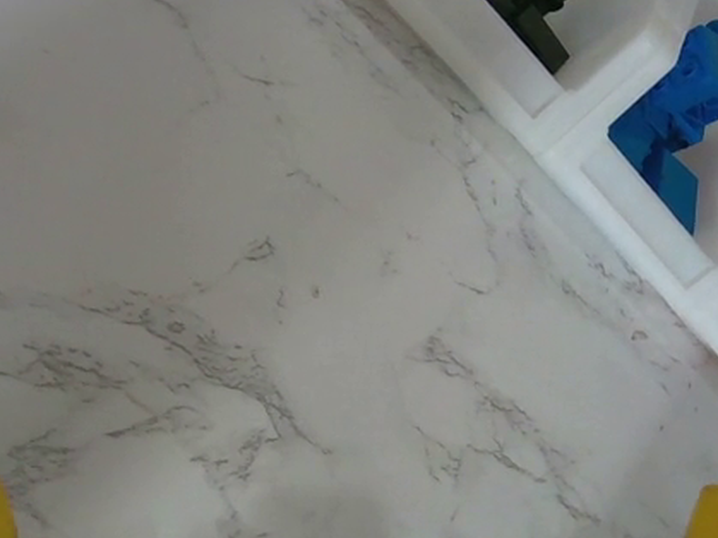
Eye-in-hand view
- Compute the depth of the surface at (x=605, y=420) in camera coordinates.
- About 13.1 inches.
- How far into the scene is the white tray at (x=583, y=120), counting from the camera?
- I'd estimate 12.0 inches.
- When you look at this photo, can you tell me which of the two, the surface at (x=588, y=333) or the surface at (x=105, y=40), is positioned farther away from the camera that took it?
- the surface at (x=588, y=333)
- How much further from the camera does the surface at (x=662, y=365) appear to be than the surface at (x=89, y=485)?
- About 6.9 inches further away.
